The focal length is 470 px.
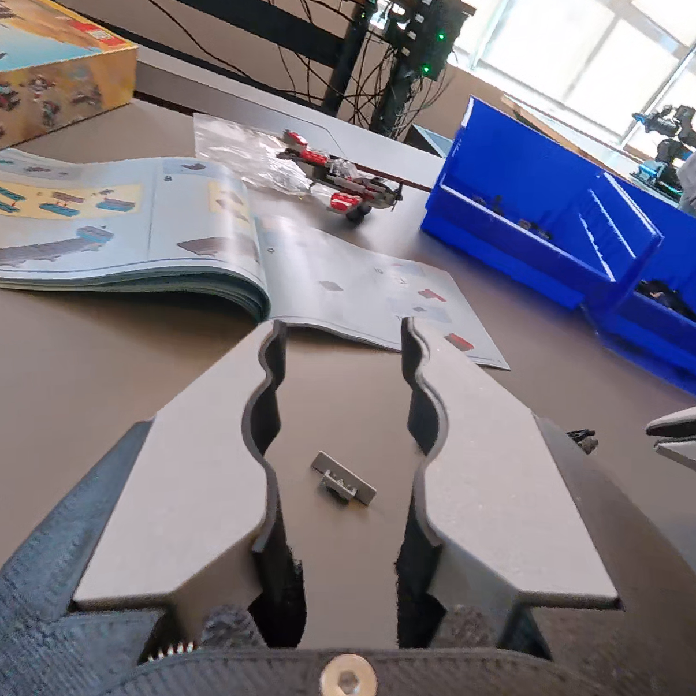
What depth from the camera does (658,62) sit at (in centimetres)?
323.5

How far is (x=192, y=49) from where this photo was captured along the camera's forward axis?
2.219m

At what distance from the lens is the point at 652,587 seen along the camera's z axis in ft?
0.204

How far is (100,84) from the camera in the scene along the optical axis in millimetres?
367

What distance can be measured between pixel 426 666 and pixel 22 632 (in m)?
0.051

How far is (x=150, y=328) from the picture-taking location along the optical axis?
0.235m

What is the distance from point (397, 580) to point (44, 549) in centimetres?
15.0

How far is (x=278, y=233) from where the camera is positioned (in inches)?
13.49

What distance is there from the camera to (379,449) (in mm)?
238

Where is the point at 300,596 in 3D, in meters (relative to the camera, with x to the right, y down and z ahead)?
(-0.017, 0.091, 0.165)

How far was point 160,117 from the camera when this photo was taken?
432 millimetres

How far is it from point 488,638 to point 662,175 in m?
2.653

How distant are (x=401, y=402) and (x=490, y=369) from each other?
0.103 meters

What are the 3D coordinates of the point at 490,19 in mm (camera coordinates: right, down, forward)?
(805, -1837, 2733)

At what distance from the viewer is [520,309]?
0.449 meters

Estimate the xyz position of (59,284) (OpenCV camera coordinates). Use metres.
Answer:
(-0.137, -0.029, 0.223)
